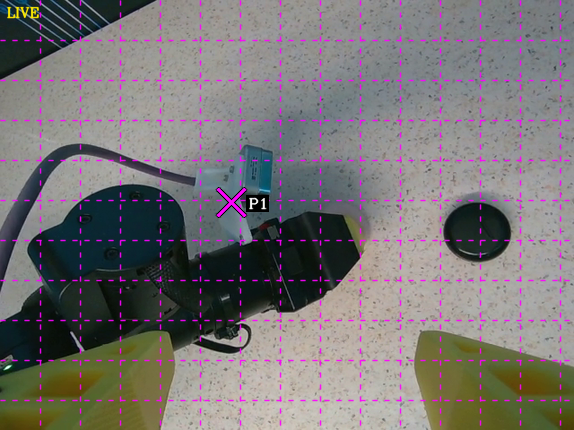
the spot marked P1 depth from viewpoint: 10.0 in
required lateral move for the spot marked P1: left
